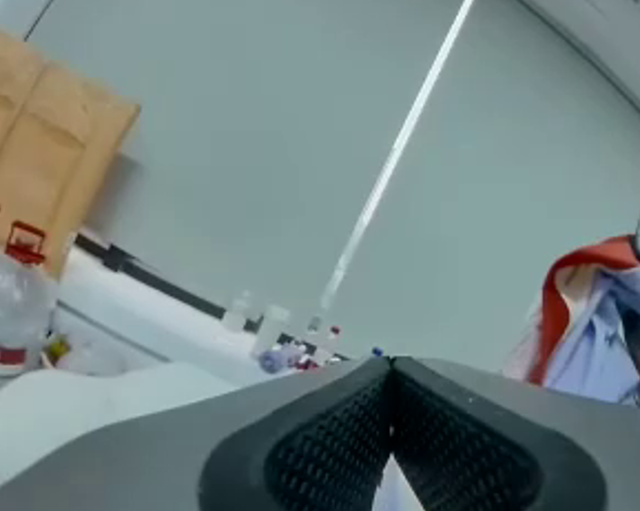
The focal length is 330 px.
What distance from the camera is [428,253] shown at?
1546mm

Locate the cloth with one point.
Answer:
(599,310)

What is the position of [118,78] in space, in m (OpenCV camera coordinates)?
(-0.922, -0.733, 1.284)

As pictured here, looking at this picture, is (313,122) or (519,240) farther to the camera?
(519,240)

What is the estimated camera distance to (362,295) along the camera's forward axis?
1.538 metres

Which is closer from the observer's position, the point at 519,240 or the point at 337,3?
the point at 337,3

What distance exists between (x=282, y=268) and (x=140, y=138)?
2.715 ft

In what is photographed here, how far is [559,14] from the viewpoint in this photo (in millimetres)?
1376

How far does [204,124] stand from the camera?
1356 millimetres

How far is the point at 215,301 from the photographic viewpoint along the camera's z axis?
1.470 m

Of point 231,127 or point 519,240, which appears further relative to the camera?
point 519,240

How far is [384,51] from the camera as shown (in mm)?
1382

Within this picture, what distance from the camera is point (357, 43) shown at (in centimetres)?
136.5

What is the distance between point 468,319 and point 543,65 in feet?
5.128

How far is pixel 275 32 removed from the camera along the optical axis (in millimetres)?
1322

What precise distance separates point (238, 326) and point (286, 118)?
0.887 m

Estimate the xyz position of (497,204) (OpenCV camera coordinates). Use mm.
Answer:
(913, -247, 1555)

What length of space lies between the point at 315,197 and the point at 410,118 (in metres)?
0.594
